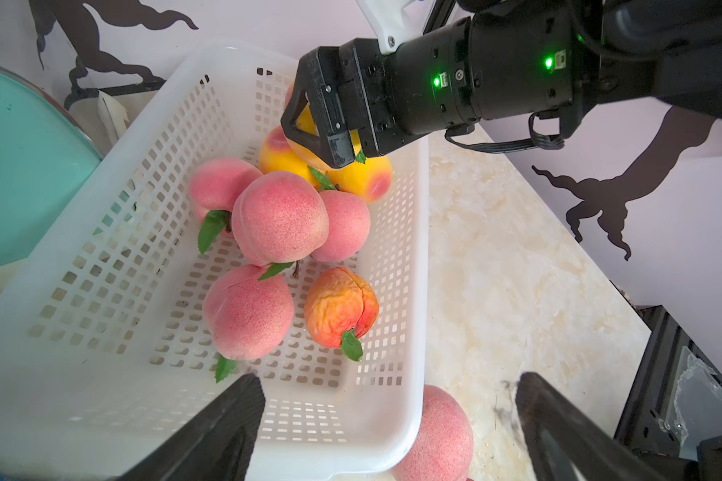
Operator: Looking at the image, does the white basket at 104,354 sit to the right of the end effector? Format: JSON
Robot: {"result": false}
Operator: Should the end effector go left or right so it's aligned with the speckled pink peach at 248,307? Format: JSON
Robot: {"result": "left"}
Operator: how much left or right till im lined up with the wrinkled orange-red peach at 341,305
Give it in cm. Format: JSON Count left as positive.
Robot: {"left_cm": 4.0}
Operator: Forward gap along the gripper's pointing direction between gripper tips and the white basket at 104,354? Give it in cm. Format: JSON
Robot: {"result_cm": 8.1}
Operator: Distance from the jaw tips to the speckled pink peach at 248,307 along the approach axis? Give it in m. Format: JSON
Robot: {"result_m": 0.103}
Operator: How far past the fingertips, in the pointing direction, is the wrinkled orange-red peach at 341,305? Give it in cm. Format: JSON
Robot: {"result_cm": 13.3}
